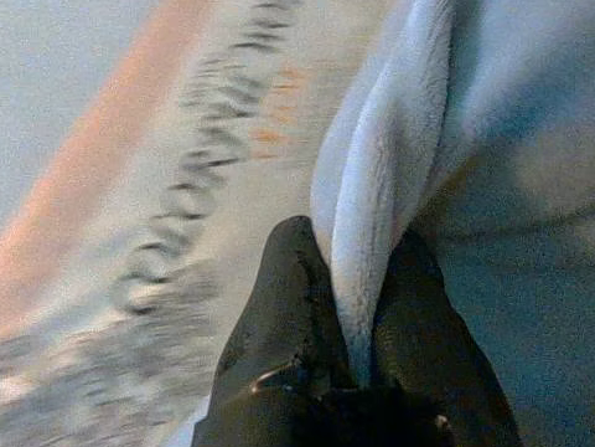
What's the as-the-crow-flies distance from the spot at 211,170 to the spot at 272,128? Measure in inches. The spot at 272,128 lies at a distance from the spot at 211,170 of about 5 inches.
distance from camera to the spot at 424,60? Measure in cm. Looking through the camera, the spot at 424,60 is about 7 centimetres away.
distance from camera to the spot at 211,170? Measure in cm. In camera coordinates, the spot at 211,170 has a depth of 71 centimetres.
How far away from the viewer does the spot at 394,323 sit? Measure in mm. In camera coordinates, the spot at 394,323 has a depth of 65 millimetres.
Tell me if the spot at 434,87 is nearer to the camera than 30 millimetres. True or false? false
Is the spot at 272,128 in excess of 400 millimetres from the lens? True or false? true
